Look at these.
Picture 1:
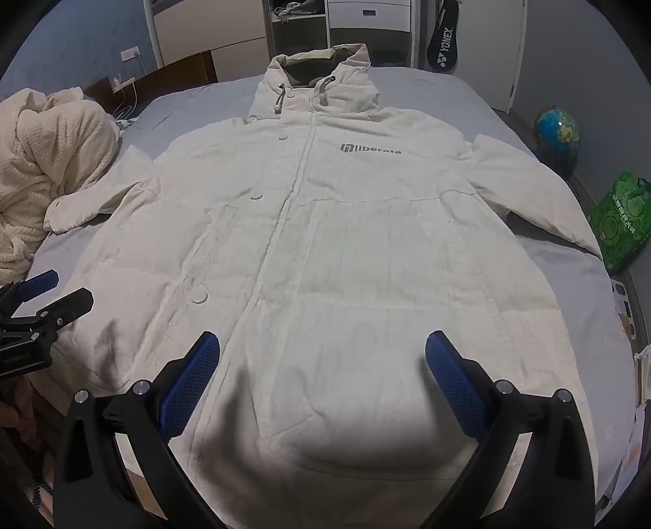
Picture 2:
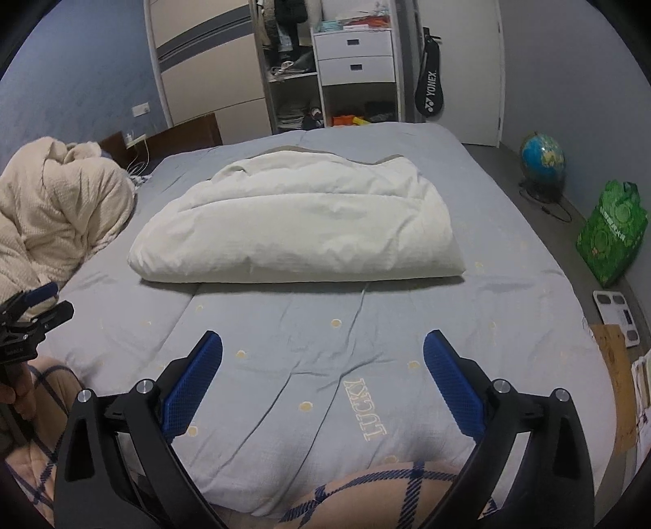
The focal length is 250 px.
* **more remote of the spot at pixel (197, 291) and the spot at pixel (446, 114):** the spot at pixel (446, 114)
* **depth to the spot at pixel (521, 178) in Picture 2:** 126.2 centimetres
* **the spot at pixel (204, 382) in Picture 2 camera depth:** 8.5 centimetres
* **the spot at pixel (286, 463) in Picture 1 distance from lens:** 10.1 centimetres
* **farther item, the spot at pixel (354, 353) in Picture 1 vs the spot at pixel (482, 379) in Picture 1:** the spot at pixel (354, 353) in Picture 1
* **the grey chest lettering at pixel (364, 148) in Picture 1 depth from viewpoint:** 31.7 centimetres
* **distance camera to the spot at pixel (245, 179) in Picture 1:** 30.8 centimetres
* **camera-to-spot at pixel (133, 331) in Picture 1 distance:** 15.3 centimetres
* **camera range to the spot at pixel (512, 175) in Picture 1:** 25.5 centimetres
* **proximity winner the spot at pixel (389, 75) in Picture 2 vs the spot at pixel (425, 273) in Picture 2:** the spot at pixel (425, 273) in Picture 2
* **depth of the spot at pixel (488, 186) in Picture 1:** 24.4 centimetres
